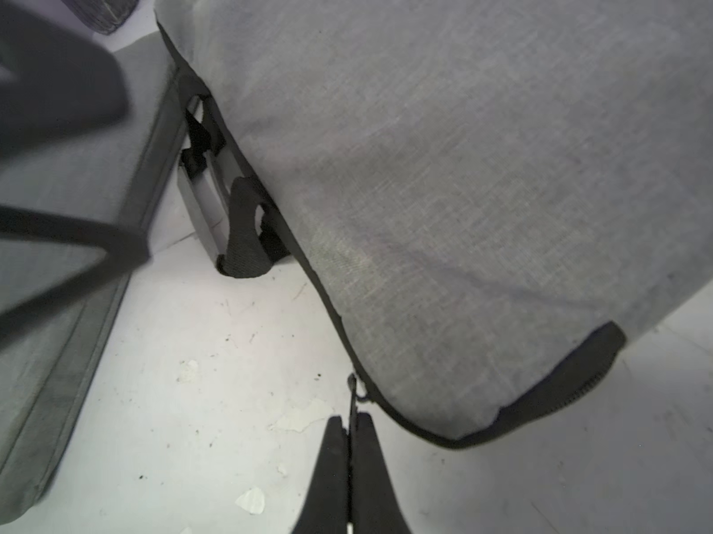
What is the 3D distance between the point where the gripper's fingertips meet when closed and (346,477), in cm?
2.5

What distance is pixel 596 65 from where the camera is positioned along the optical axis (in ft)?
0.385

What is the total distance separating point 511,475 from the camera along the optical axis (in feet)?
0.407

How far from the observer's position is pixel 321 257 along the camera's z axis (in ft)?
0.399

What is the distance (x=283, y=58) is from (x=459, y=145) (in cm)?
11.1

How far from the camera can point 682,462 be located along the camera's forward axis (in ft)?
0.358

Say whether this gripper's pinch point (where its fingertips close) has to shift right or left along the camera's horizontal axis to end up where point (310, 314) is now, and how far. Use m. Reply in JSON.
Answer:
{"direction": "left", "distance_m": 0.025}

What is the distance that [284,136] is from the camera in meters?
0.149

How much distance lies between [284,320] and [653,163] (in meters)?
0.178

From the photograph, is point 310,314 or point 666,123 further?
point 310,314

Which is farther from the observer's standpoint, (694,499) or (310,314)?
(310,314)

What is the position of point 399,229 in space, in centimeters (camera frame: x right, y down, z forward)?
(1.7, -1.4, 12.0)

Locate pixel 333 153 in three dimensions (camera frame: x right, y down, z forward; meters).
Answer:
(-0.011, -0.049, 0.137)

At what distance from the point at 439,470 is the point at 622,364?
0.276 feet

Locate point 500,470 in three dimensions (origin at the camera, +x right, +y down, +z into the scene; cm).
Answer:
(5.9, 7.8, 12.6)

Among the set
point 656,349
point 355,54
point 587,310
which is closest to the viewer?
point 587,310

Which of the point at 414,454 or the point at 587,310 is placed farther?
the point at 414,454

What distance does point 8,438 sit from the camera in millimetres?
193

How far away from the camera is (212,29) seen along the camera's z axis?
0.193m

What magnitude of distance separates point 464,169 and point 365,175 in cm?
4.0

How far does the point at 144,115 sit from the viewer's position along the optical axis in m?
0.274

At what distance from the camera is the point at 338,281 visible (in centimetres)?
11.8

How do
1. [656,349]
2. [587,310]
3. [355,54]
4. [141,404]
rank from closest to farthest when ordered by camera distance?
[587,310] < [656,349] < [355,54] < [141,404]

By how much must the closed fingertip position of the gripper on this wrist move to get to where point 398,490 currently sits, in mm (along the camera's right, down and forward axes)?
(21, 44, 41)

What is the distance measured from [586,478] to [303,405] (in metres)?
0.125

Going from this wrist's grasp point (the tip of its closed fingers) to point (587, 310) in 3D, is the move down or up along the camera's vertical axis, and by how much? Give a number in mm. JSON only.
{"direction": "up", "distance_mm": 37}

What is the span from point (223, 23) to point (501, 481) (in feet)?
0.919
